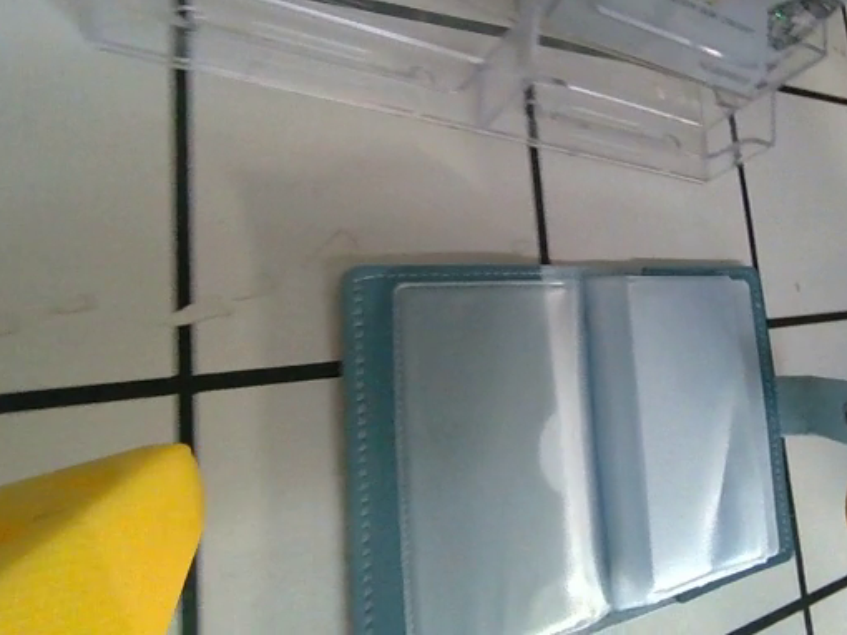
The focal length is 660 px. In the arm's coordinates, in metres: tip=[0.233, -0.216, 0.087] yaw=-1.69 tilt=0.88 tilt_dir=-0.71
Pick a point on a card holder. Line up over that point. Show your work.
Card holder: pixel (567, 431)
Going straight down, the gripper lands at: (341, 446)
Error right in the picture: about 0.063 m
Error up in the picture: about 0.003 m
Picture right, in the arm's axes = (cos(yaw), sin(yaw)) = (cos(-1.69), sin(-1.69)) = (-0.119, -0.993)
Picture up, in the arm's axes = (-sin(yaw), cos(yaw)) = (0.993, -0.119)
Move = error right * picture right + error up * picture up = 0.063 * (-0.119, -0.993) + 0.003 * (0.993, -0.119) = (-0.005, -0.063) m
New position = tip + move = (0.233, -0.216) + (-0.005, -0.063) = (0.228, -0.279) m
Length of the move = sqrt((-0.005)^2 + (-0.063)^2) = 0.063 m
Lined up before the move (within 0.02 m)? 0.063 >= 0.02, so no
